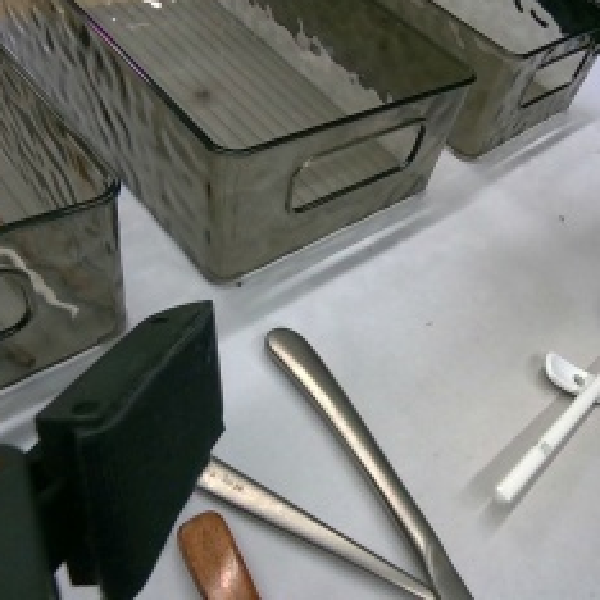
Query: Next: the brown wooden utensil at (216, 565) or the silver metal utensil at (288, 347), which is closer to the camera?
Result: brown wooden utensil
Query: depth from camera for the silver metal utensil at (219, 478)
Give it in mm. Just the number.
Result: 199
